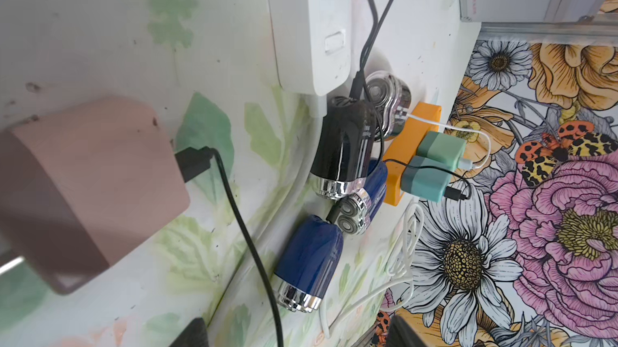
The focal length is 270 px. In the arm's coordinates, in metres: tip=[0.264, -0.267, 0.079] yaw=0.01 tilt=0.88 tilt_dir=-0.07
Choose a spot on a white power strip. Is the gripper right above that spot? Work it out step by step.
White power strip: pixel (310, 17)
Going straight down, the gripper lands at: (184, 236)
Error right in the picture ≈ 0.072 m
Error up in the picture ≈ 0.089 m
Picture right, in the arm's axes = (cos(yaw), sin(yaw)) = (cos(0.01), sin(0.01)) = (1.000, 0.010)
Picture up, in the arm's axes = (-sin(yaw), cos(yaw)) = (-0.010, 1.000)
Move = error right × picture right + error up × picture up = 0.072 × (1.000, 0.010) + 0.089 × (-0.010, 1.000) = (0.071, 0.090) m
Target = tip + move = (0.264, -0.267) + (0.071, 0.090) = (0.335, -0.177) m
Distance to move = √(0.071² + 0.090²) = 0.115 m
Lined up (within 0.02 m)? 0.115 ≥ 0.02, so no
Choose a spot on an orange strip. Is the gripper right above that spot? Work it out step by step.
Orange strip: pixel (411, 146)
Going straight down, the gripper lands at: (184, 236)
Error right in the picture ≈ 0.290 m
Error up in the picture ≈ -0.048 m (measured parallel to the ground, though from here the point appears above the landing spot)
Picture right, in the arm's axes = (cos(yaw), sin(yaw)) = (cos(0.01), sin(0.01)) = (1.000, 0.010)
Picture up, in the arm's axes = (-sin(yaw), cos(yaw)) = (-0.010, 1.000)
Move = error right × picture right + error up × picture up = 0.290 × (1.000, 0.010) + (-0.048) × (-0.010, 1.000) = (0.290, -0.045) m
Target = tip + move = (0.264, -0.267) + (0.290, -0.045) = (0.554, -0.312) m
Distance to move = √(0.290² + (-0.045)²) = 0.293 m
Lined up (within 0.02 m)? 0.293 ≥ 0.02, so no
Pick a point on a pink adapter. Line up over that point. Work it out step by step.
Pink adapter: pixel (79, 192)
Going straight down, the gripper lands at: (184, 236)
Error right in the picture ≈ -0.033 m
Error up in the picture ≈ 0.051 m
Picture right, in the arm's axes = (cos(yaw), sin(yaw)) = (cos(0.01), sin(0.01)) = (1.000, 0.010)
Picture up, in the arm's axes = (-sin(yaw), cos(yaw)) = (-0.010, 1.000)
Move = error right × picture right + error up × picture up = -0.033 × (1.000, 0.010) + 0.051 × (-0.010, 1.000) = (-0.034, 0.051) m
Target = tip + move = (0.264, -0.267) + (-0.034, 0.051) = (0.230, -0.216) m
Distance to move = √((-0.034)² + 0.051²) = 0.061 m
Lined up to begin with (within 0.02 m)? 0.061 ≥ 0.02, so no
